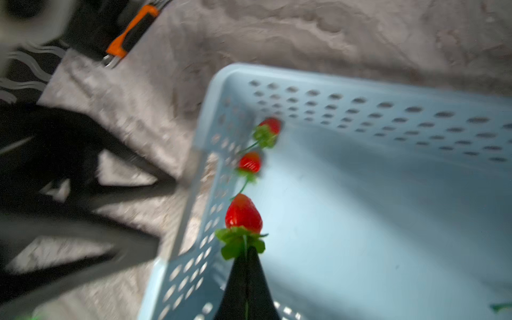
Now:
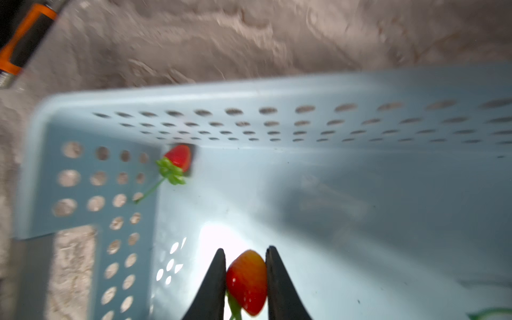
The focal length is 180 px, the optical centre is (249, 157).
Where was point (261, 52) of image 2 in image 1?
[333, 51]
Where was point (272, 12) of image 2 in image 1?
[344, 20]
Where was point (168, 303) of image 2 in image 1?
hidden
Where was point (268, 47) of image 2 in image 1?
[339, 48]
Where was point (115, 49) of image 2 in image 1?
[207, 42]
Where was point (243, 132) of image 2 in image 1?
[329, 106]
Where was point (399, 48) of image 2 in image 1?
[452, 54]
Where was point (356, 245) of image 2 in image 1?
[407, 203]
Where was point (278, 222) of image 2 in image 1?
[341, 182]
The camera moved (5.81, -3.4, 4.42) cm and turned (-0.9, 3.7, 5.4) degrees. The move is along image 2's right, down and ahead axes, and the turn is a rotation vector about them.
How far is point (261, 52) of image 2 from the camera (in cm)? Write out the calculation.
Match in image 1: (333, 51)
Lens distortion: small, but non-square pixels can throw off triangulation
Depth ≈ 15.5 cm
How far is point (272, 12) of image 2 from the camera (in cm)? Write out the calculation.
Match in image 1: (344, 20)
Lens distortion: small, but non-square pixels can throw off triangulation
Depth ≈ 15.7 cm
